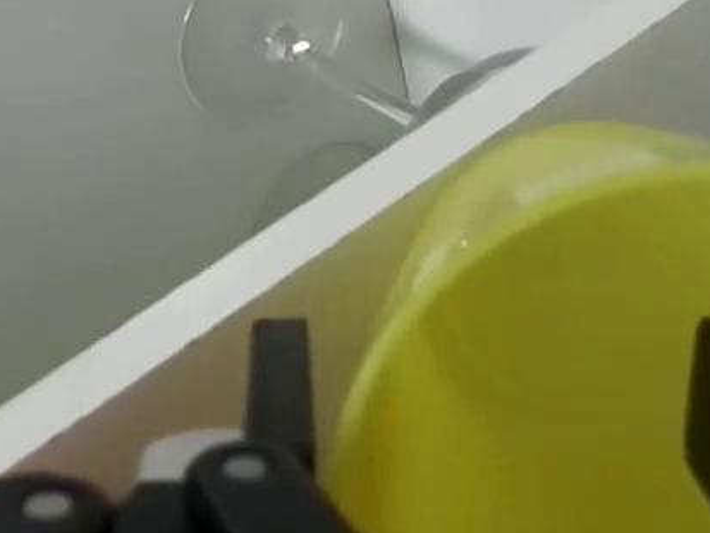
[request] Range to the yellow cup at [597, 315]?
(a) 414 mm (b) 911 mm (c) 189 mm
[reply] c
[request] The spot at [552, 439] and the spot at [52, 279]: which is further from the camera?
(a) the spot at [52, 279] (b) the spot at [552, 439]
[reply] a
[request] Identify the one closer to the camera: the spot at [277, 413] or the spot at [269, 134].
(a) the spot at [277, 413] (b) the spot at [269, 134]
[reply] a
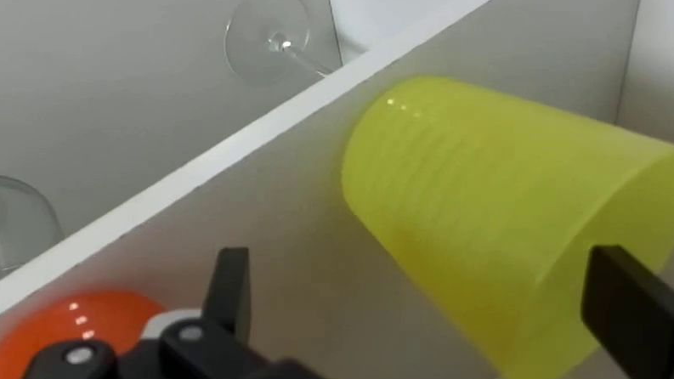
[request] Range to the yellow cup at [476, 186]?
(a) 50 mm (b) 174 mm (c) 93 mm
[reply] b
[request] The orange cup at [47, 326] and the spot at [591, 93]: which is further from the camera?
(a) the spot at [591, 93] (b) the orange cup at [47, 326]
[reply] a
[request] Identify the one closer to the camera: the spot at [586, 344] or the spot at [557, 2].
(a) the spot at [586, 344] (b) the spot at [557, 2]
[reply] a
